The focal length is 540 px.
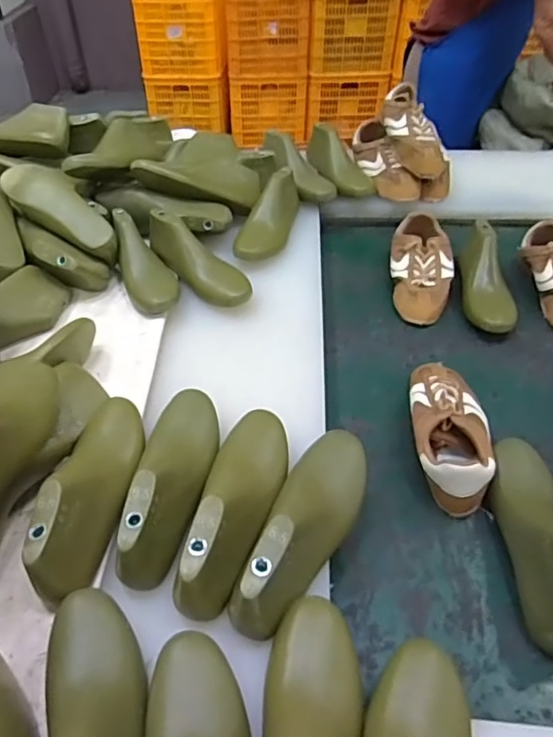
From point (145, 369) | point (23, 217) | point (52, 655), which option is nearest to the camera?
point (52, 655)

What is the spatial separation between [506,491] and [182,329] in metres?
0.461

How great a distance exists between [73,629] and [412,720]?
11.40 inches

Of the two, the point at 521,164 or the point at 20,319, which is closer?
the point at 20,319

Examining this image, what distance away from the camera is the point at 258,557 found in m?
0.460

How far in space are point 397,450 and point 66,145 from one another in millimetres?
751

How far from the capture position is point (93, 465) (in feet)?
1.787

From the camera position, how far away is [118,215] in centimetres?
86.5

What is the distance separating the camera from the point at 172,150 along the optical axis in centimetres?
103.1

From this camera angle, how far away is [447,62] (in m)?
1.376

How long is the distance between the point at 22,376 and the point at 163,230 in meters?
0.393

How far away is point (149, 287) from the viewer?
0.806 metres

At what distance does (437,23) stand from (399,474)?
3.948 ft

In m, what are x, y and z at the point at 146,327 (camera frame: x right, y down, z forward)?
(-0.191, -0.061, 0.781)

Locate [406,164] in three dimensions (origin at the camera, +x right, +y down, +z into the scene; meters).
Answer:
(0.239, -0.378, 1.030)

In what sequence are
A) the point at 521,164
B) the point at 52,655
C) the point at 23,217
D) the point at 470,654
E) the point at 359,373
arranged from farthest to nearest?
the point at 521,164
the point at 23,217
the point at 359,373
the point at 470,654
the point at 52,655

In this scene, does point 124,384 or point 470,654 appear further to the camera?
point 124,384

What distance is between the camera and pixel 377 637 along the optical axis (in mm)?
539

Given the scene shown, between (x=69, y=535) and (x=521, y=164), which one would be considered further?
(x=521, y=164)

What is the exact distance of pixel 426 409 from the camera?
26.59 inches

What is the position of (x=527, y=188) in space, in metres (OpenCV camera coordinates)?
(0.578, -0.417, 1.305)

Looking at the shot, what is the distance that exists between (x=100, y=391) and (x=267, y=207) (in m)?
0.454

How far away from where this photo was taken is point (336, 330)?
0.869 meters
